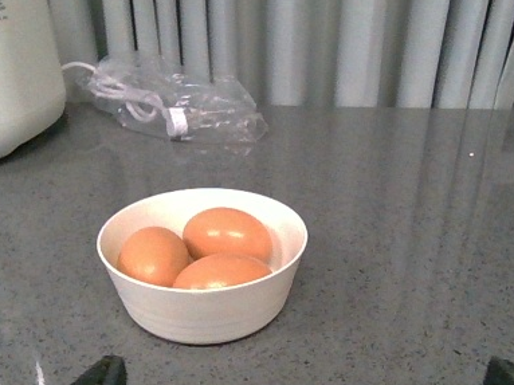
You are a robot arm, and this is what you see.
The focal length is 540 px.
- Grasp planning: width of the plastic bag seen at x=160, y=102 (centimeters)? No need to be exact. Don't use digits.
- Seven centimetres
- Which lies at the greater depth: the plastic bag seen at x=160, y=102 or the white bowl seen at x=199, y=317?
- The plastic bag
